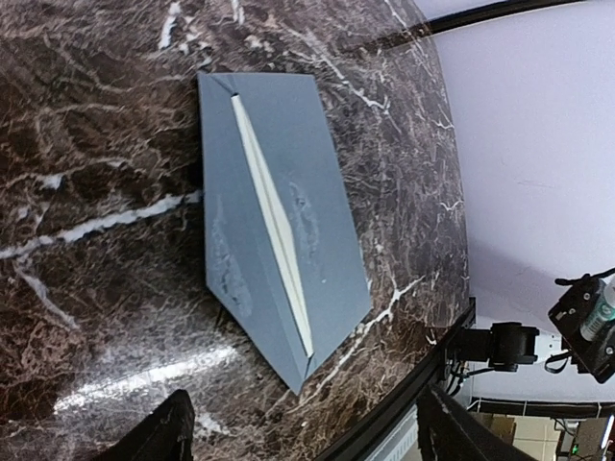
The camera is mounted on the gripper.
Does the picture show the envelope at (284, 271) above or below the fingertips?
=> Above
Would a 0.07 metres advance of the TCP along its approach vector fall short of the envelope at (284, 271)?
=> Yes
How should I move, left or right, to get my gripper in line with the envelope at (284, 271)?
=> Left
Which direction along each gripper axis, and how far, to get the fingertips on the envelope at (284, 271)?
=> Left: 0.013 metres, down: 0.026 metres and forward: 0.127 metres
